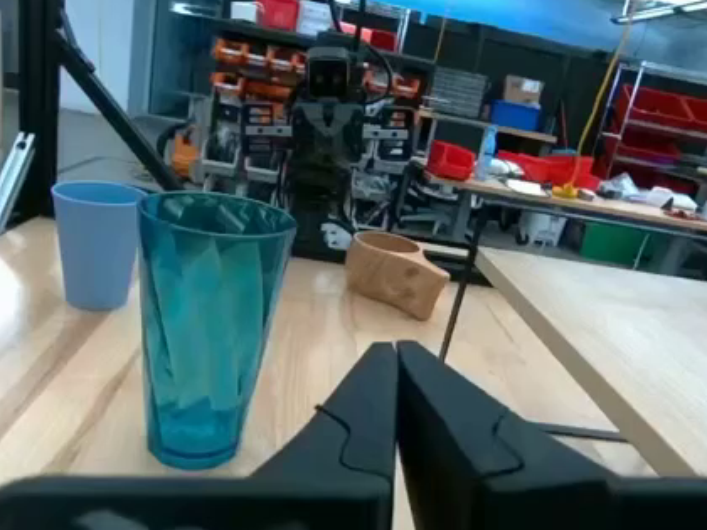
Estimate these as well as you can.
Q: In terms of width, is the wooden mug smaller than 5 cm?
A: no
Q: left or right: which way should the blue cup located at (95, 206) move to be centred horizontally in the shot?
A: right
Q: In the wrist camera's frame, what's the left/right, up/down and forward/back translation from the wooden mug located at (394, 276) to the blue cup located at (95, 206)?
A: 27.0 cm to the left, then 6.2 cm up, then 17.2 cm back
